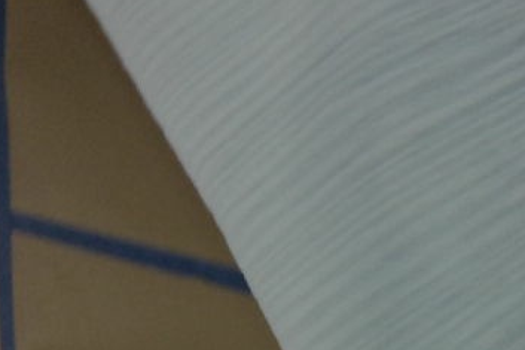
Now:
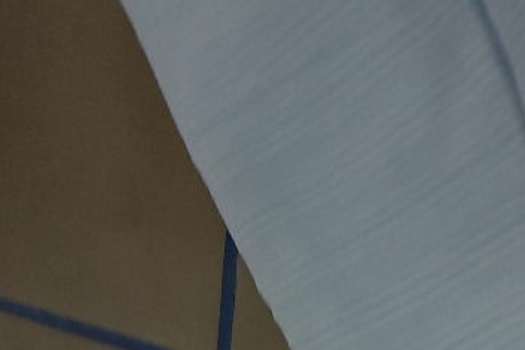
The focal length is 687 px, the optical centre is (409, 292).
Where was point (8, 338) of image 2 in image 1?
out of view
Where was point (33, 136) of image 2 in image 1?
out of view
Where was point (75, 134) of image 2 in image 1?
out of view
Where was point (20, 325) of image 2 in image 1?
out of view
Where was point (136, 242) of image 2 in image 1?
out of view
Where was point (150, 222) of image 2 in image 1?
out of view
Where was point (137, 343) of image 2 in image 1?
out of view
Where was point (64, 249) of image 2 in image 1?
out of view
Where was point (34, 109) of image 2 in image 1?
out of view
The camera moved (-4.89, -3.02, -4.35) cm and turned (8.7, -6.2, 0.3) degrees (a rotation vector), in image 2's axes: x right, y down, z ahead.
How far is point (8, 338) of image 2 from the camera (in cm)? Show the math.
Match in image 1: out of view, so can't triangulate
Depth by eye ≈ 46.5 cm
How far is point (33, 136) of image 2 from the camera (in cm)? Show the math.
Match in image 1: out of view, so can't triangulate
Depth by eye ≈ 43.6 cm
